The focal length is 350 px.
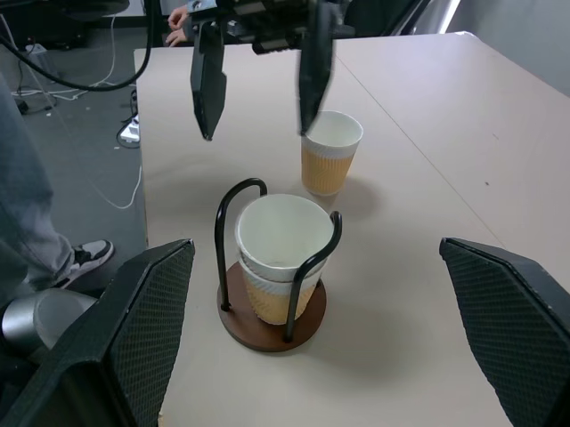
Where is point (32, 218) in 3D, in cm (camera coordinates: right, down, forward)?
(-60.7, 1.2, 84.8)

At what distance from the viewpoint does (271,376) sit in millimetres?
295

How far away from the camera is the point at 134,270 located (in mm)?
76

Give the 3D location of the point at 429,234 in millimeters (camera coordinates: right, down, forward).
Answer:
(177, 25, 417)

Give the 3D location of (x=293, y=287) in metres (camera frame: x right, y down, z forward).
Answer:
(0.009, 0.052, 0.244)

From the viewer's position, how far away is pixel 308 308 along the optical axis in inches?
13.04

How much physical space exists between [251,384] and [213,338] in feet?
0.172

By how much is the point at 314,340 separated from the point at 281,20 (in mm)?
259

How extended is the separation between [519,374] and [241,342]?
0.866ft

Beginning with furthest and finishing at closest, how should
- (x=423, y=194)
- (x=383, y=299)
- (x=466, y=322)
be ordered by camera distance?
(x=423, y=194), (x=383, y=299), (x=466, y=322)

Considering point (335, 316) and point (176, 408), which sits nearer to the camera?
point (176, 408)

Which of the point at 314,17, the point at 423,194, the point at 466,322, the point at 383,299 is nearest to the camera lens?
the point at 466,322

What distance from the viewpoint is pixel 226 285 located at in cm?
30.0

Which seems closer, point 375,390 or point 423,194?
point 375,390

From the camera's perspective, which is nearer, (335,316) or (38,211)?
(335,316)

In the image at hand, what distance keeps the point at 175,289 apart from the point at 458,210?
0.441 m

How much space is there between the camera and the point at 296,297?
25.3 cm

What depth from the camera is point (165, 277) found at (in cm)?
8.1

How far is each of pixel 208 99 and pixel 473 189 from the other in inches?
15.79

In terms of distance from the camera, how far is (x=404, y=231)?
16.41 inches

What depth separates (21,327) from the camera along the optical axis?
1.274 ft

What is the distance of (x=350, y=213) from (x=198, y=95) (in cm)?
26.0

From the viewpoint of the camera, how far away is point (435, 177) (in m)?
0.488
